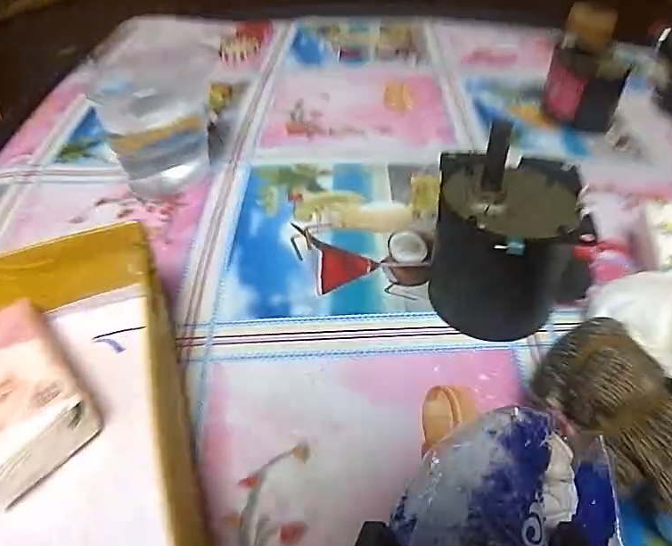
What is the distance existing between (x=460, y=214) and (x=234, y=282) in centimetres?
11.5

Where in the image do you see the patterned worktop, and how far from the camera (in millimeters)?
[333, 329], 237 millimeters

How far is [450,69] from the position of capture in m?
0.454

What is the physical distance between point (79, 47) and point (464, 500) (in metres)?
1.423

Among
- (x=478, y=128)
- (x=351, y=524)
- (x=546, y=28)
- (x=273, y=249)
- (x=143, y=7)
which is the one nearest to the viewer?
(x=351, y=524)

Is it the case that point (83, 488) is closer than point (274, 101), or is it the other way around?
point (83, 488)

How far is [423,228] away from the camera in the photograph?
28.6 cm

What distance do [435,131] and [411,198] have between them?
83 millimetres

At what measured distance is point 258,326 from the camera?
24.1 centimetres

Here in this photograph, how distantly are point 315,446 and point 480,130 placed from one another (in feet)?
0.854

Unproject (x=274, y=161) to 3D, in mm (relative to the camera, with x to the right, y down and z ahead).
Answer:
(-40, -70, 340)

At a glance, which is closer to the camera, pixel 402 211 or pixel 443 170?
pixel 443 170

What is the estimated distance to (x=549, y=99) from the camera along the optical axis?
0.380m

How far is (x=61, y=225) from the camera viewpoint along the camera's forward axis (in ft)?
1.002

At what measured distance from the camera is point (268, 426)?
204 millimetres

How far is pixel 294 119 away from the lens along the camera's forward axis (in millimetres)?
381

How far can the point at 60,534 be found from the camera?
0.170 metres

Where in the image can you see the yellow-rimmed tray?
(168, 365)

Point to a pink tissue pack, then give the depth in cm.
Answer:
(21, 401), 18.5 cm

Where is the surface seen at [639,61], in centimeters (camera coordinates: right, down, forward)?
(32.0, -26.1, 52.6)
